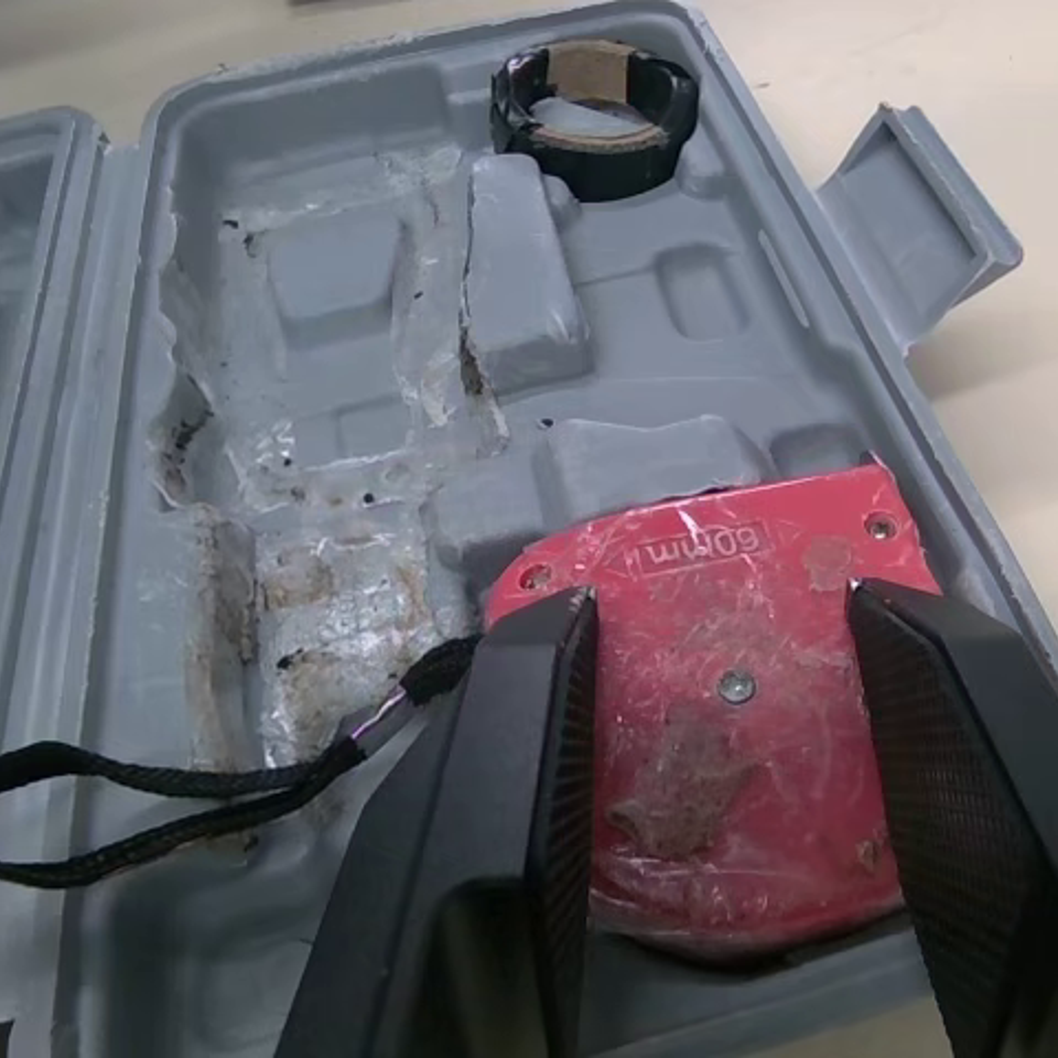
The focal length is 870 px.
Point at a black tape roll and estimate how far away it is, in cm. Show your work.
Location: (583, 71)
Edges: (494, 82), (680, 151)
Size in pixels = √((680 − 494)² + (151 − 82)²) = 198 px
Actual size ≈ 4.3 cm
Depth = focal length × actual size / size in pixels = 870 × 4.3 / 198 = 18.9 cm
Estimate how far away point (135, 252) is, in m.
0.162
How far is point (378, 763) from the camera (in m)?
0.113
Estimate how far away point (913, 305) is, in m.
0.134
